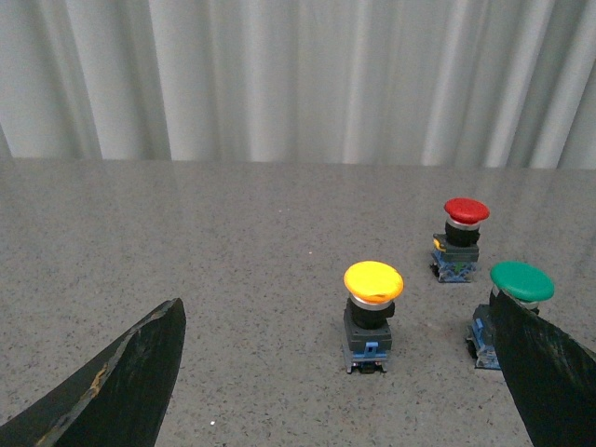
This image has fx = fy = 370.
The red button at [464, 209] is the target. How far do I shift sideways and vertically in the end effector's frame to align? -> right by 13.8 centimetres; down by 8.3 centimetres
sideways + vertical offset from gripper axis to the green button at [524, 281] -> right by 14.2 centimetres; down by 8.7 centimetres
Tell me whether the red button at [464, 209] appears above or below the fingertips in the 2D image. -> above
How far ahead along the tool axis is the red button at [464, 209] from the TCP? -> 21.5 centimetres
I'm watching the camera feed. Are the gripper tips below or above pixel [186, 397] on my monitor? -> above
